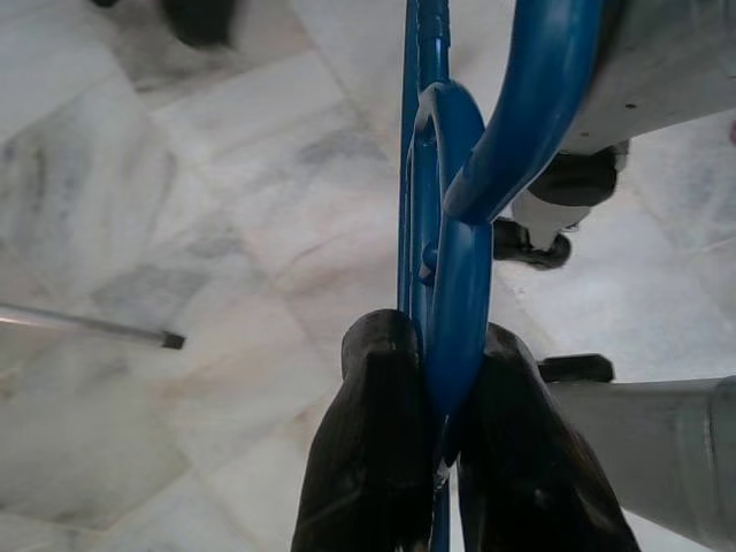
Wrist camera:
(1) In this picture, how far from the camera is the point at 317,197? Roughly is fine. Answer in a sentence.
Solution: From the viewpoint of this photo, the point at 317,197 is 794 mm away.
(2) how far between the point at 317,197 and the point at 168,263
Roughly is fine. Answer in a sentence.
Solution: The Euclidean distance from the point at 317,197 to the point at 168,263 measures 280 mm.
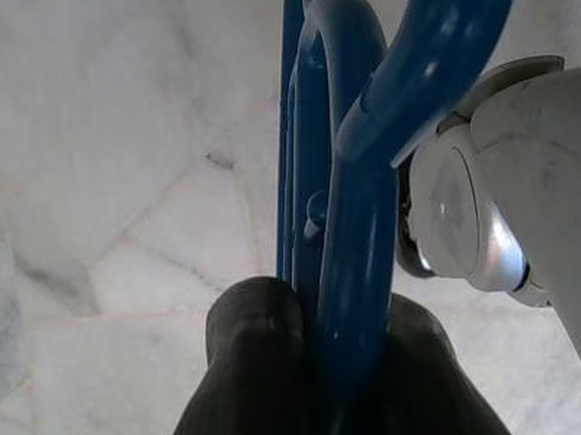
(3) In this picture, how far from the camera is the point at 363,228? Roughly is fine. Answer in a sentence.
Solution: From the viewpoint of this photo, the point at 363,228 is 66 mm away.
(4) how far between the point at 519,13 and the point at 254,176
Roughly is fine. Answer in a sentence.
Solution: The Euclidean distance from the point at 519,13 to the point at 254,176 measures 299 mm.
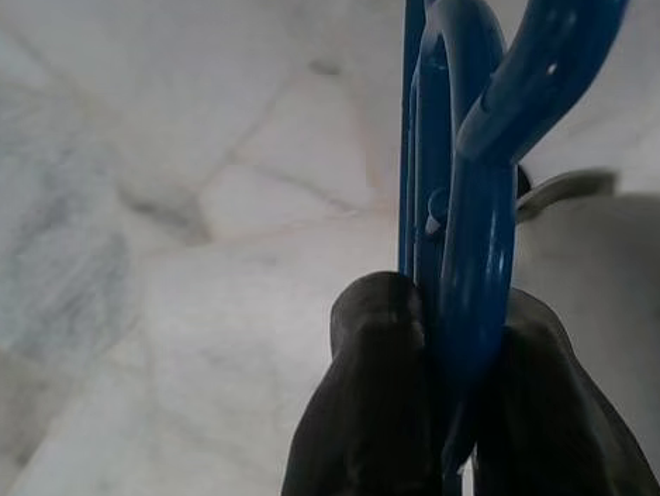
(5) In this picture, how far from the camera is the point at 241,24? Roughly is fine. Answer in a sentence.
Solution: From the viewpoint of this photo, the point at 241,24 is 603 mm away.
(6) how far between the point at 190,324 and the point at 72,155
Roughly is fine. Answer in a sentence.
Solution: The Euclidean distance from the point at 190,324 to the point at 72,155 measures 239 mm.
